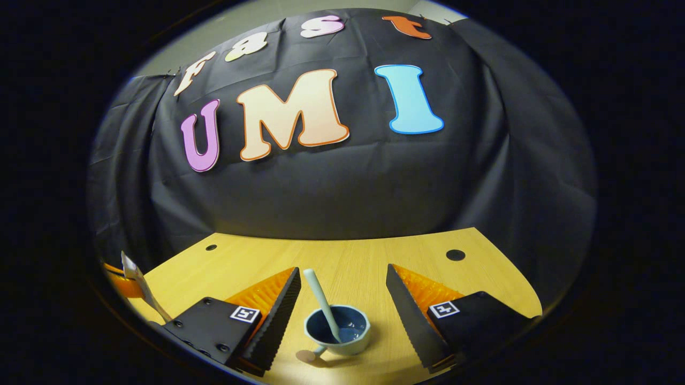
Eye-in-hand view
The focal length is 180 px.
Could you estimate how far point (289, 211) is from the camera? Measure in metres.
Around 0.550 m.
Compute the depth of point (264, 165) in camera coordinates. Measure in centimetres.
Around 51.0 cm.
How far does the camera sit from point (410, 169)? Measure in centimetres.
Around 46.8 cm.
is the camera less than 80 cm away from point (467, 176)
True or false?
True.
